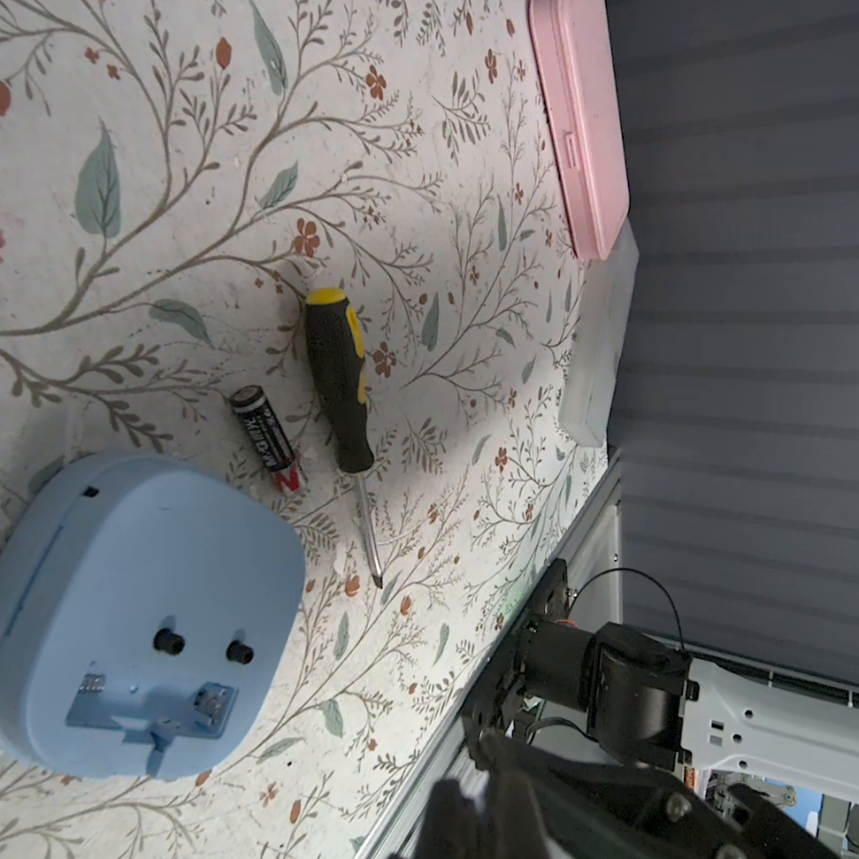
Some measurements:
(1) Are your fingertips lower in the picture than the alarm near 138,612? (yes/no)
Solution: Yes.
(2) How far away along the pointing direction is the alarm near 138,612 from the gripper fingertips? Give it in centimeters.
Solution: 7.5 centimeters.
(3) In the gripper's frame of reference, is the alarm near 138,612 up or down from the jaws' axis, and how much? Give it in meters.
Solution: It's 0.024 meters down.
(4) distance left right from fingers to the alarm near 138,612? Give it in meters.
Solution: That's 0.096 meters left.
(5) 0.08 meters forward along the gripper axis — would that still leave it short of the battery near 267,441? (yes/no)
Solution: Yes.
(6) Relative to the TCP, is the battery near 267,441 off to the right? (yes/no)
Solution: No.
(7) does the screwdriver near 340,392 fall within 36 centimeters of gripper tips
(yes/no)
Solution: Yes.
